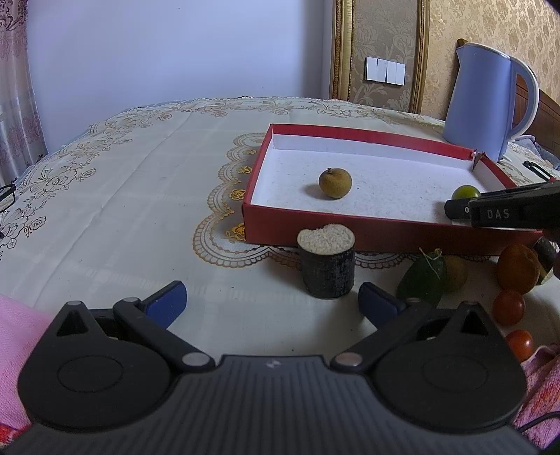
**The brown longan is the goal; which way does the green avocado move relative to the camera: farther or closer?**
farther

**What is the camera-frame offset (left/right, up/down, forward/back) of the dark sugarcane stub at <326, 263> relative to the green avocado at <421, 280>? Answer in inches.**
left 2.2 in, up 0.5 in, forward 0.3 in

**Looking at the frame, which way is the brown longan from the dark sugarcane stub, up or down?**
up

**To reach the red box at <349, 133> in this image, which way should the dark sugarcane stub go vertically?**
up

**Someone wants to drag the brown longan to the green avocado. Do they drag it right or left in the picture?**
right

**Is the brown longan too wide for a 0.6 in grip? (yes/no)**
yes

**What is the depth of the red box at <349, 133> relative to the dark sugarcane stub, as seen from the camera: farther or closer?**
farther

